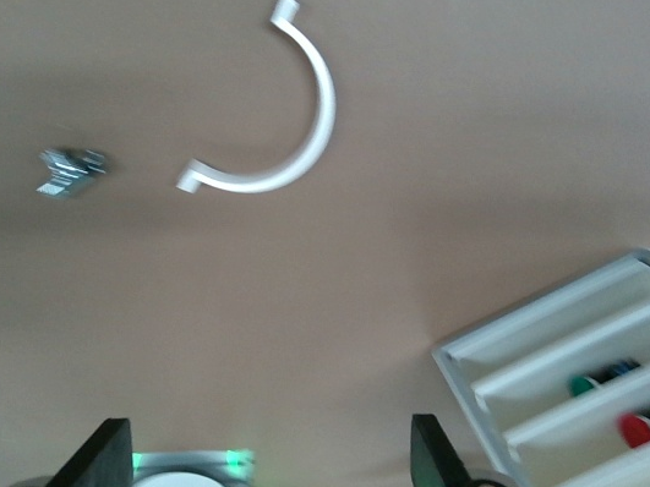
Query: What does the arm have to do, in the gripper's frame, to bring its fingertips to the curved white hook (millimetres)?
Result: I'd say 90 millimetres to the left, 106 millimetres up and 292 millimetres forward.
